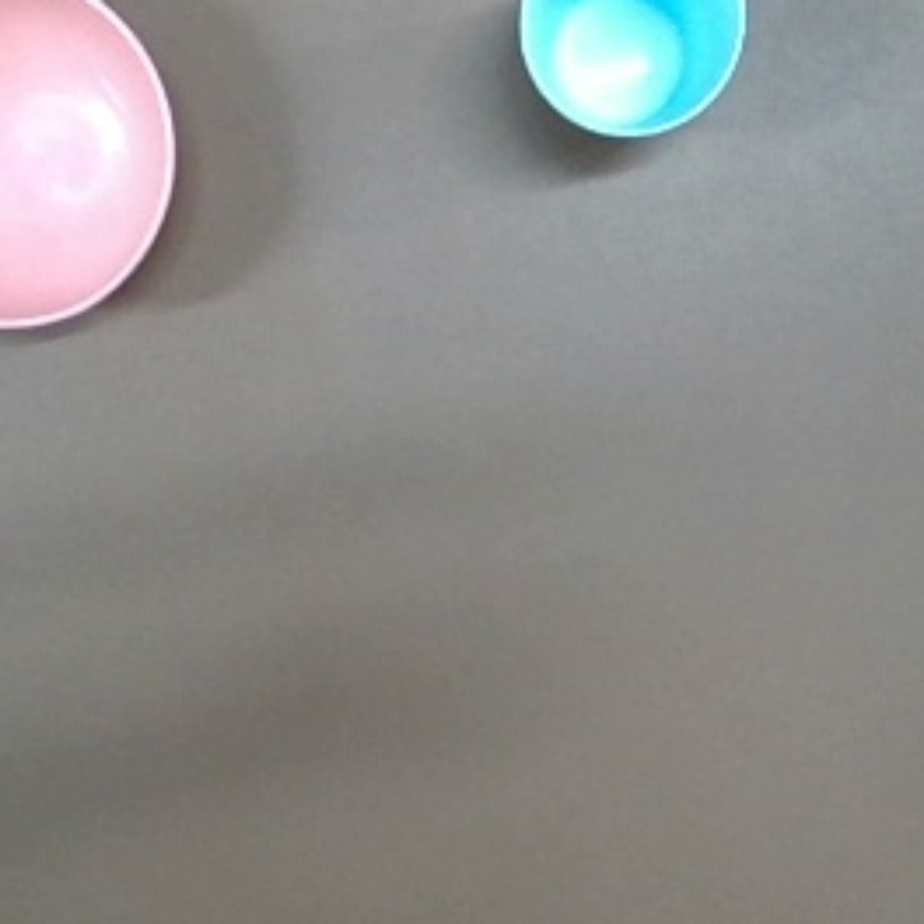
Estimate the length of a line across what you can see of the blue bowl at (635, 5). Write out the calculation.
Physical size: about 8.1 cm
Edges: (523, 21), (743, 21)
Size in pixels = 743 - 523 = 220 px
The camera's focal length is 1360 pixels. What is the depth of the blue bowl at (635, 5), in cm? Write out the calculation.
Distance = focal length * physical size / size in pixels = 1360 * 8.1 / 220 = 50.1 cm
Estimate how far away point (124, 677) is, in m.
0.591
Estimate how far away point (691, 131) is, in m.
0.541
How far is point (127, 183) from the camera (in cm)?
55.0
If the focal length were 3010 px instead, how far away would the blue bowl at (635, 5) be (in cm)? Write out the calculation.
Distance = focal length * physical size / size in pixels = 3010 * 8.1 / 220 = 110.8 cm
